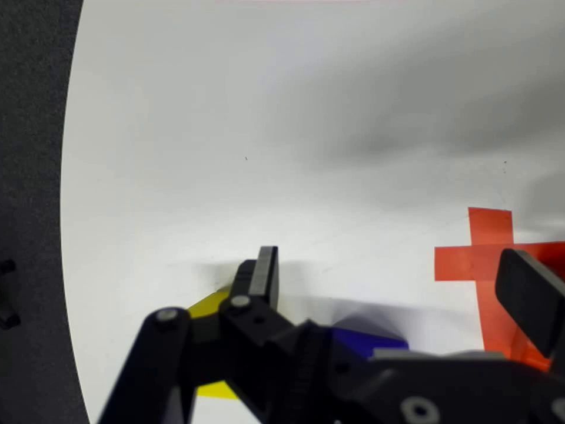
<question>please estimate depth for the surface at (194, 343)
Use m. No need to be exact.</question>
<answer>It's 0.11 m away.</answer>
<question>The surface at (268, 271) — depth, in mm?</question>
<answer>139 mm from the camera.</answer>
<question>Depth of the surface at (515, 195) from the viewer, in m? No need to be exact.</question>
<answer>That's 0.18 m.</answer>
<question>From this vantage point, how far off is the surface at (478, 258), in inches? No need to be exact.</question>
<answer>About 8 in.</answer>
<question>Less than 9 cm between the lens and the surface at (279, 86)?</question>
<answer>no</answer>
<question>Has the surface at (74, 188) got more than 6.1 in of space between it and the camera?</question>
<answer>yes</answer>
